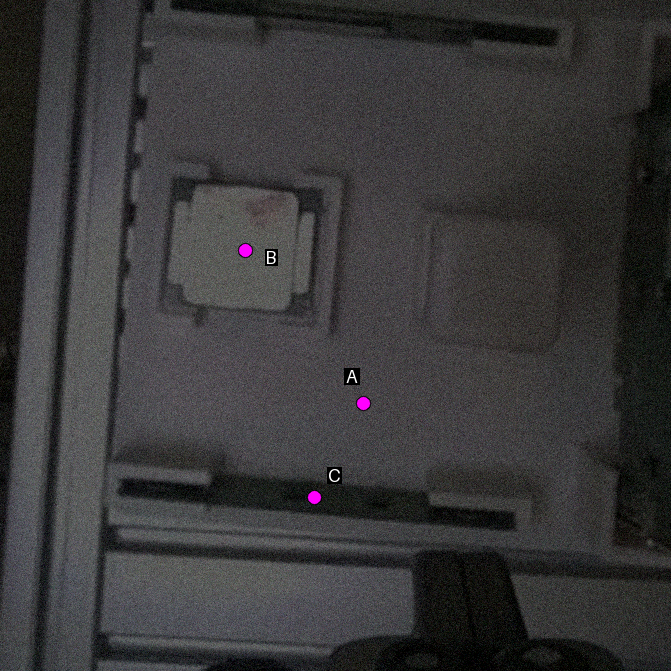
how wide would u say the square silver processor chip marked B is 54 mm.
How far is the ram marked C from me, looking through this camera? 337 mm.
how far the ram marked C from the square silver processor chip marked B 89 mm.
